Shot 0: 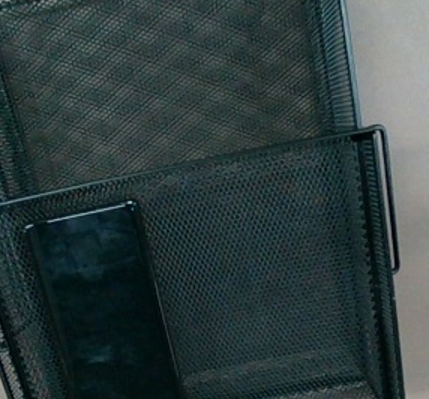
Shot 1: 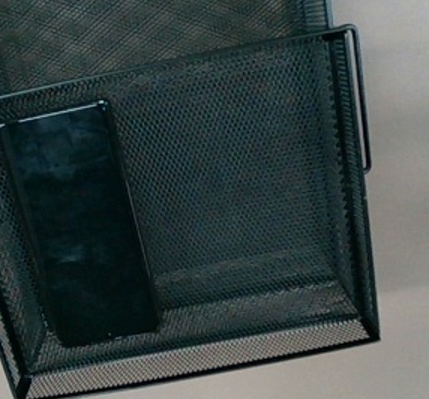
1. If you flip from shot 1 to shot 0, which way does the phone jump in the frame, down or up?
Down
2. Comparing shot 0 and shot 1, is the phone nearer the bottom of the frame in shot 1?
No
